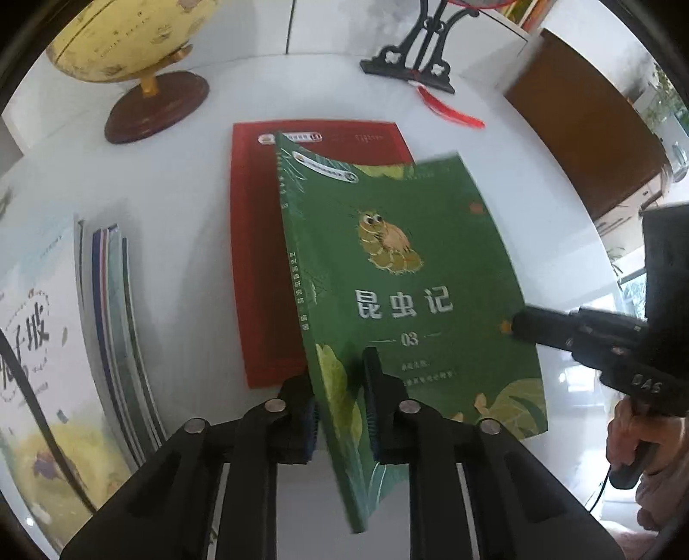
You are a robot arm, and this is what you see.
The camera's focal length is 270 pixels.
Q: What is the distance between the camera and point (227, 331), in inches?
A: Looks like 6 in.
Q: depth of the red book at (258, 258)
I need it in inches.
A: The depth is 6 in.
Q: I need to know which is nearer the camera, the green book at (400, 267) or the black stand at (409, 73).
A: The green book is the nearer one.
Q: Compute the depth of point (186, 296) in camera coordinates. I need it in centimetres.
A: I'd estimate 15 cm.
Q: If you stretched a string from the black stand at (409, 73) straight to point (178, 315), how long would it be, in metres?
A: Straight line: 0.43 m.
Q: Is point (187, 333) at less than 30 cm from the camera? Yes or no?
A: Yes
